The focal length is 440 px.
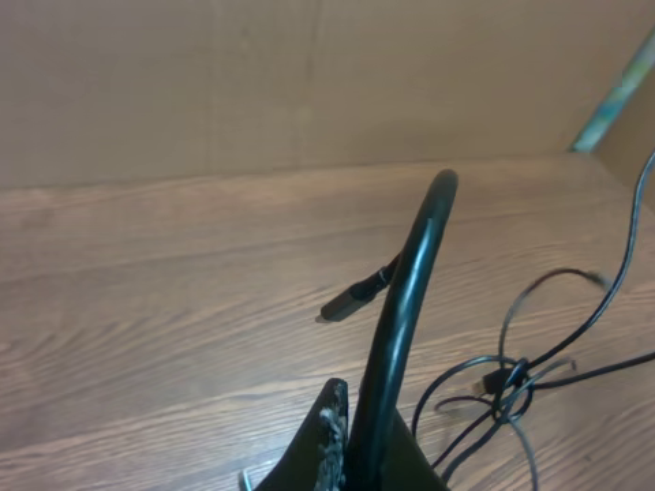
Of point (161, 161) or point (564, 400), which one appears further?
point (161, 161)

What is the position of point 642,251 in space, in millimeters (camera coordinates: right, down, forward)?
(604, 12, 802)

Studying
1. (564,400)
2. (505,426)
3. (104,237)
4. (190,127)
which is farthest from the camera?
(190,127)

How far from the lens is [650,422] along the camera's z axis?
0.555 m

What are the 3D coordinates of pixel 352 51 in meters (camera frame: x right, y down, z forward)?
(0.039, -0.291, 0.662)

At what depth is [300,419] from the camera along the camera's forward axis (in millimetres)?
494

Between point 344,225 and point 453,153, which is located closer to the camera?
point 344,225

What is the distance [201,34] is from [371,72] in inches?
10.23

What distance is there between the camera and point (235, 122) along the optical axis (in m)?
0.690

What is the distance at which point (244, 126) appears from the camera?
701 mm

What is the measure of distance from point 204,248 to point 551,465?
0.523m

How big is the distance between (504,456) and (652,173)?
75.9 cm

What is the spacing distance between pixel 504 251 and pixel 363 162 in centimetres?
30.2

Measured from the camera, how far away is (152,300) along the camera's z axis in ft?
1.862

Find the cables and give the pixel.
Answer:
(511, 382)

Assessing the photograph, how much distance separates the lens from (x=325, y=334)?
57.3cm

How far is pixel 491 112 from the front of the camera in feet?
2.764

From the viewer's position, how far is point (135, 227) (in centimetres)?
64.4
